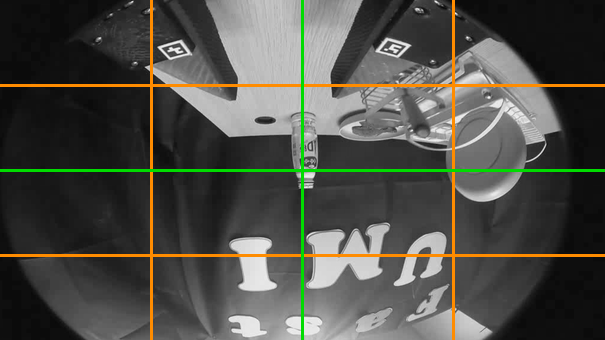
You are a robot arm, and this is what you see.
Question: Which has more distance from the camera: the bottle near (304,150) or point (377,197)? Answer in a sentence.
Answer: My answer is point (377,197).

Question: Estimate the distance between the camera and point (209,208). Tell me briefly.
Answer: About 25.2 inches from the camera.

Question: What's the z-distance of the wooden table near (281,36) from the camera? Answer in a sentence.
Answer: I'd estimate 6.5 inches.

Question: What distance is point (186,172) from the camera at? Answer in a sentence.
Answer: The depth is 24.9 inches.

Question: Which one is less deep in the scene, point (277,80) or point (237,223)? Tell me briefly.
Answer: Looks like point (277,80).

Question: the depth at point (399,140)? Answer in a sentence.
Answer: The depth is 27.9 inches.

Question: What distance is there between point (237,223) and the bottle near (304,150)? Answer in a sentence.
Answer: It's about 16.3 inches.

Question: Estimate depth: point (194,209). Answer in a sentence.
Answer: That's 24.8 inches.

